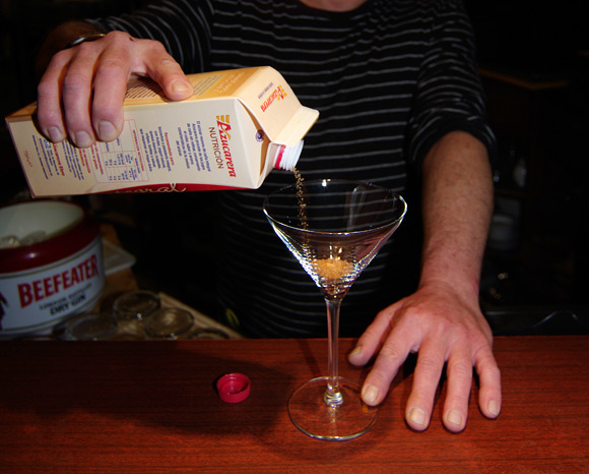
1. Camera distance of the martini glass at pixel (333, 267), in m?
0.555 m
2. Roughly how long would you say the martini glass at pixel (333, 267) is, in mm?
185 mm
